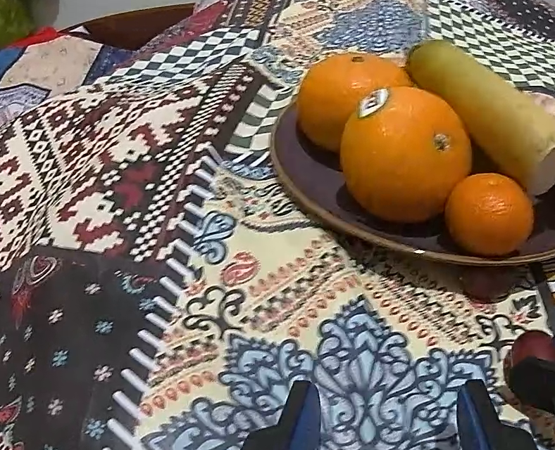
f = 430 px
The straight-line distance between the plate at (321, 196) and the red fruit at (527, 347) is 0.11 metres.
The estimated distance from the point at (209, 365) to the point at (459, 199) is 0.12 metres.
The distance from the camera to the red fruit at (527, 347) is 0.14 metres.
